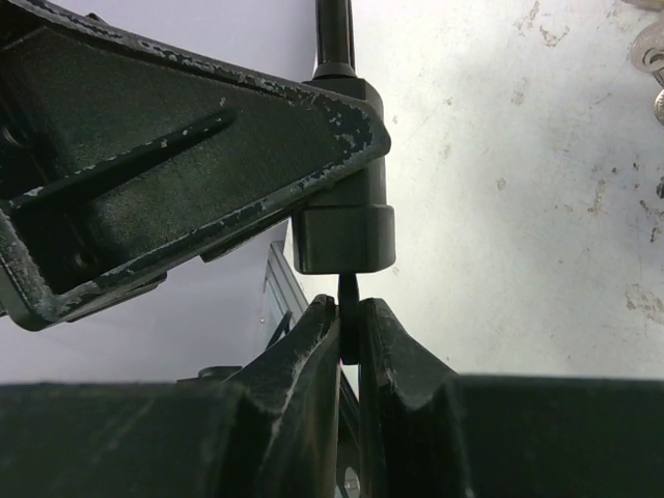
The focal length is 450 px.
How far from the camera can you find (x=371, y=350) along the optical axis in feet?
0.313

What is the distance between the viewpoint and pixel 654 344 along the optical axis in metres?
0.167

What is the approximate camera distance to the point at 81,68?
0.335 ft

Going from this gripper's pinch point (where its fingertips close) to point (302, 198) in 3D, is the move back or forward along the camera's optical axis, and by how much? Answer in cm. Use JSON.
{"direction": "back", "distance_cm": 4.1}

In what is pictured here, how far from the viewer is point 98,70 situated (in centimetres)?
10.2

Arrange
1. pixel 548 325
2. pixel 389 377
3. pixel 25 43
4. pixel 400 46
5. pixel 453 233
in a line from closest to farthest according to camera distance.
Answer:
pixel 389 377 < pixel 25 43 < pixel 548 325 < pixel 453 233 < pixel 400 46

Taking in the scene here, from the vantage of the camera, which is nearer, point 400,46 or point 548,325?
point 548,325

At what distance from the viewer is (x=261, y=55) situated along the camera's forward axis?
55.7 cm

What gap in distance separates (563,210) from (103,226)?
0.632 ft

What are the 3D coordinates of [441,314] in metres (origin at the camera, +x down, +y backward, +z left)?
(0.044, -0.298, -0.074)

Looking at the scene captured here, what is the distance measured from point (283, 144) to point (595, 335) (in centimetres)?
16.6

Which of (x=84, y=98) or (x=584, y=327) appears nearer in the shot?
(x=84, y=98)

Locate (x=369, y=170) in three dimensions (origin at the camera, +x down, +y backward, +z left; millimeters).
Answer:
(-20, -112, -10)

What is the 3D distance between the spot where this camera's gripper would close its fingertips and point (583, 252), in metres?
0.119

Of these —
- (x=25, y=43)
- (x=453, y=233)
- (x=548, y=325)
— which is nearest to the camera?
(x=25, y=43)

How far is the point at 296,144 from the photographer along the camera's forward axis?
0.341ft

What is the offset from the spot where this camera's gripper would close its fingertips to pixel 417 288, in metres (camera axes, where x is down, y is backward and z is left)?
(0.011, -0.177, -0.057)

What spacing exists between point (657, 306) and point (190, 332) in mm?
664

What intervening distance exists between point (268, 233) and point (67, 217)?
58.4cm

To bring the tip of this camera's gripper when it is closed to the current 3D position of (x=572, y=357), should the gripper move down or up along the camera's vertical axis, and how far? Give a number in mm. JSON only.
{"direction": "down", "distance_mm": 32}

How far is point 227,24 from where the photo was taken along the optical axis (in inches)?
20.89

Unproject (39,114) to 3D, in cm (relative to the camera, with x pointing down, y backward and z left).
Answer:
(-3.0, -10.3, 6.5)

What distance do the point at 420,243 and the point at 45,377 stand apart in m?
0.627

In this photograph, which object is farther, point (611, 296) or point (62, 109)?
point (611, 296)

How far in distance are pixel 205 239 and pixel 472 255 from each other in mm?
203

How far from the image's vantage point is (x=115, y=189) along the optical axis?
0.344ft

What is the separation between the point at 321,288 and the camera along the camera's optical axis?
51.0 cm
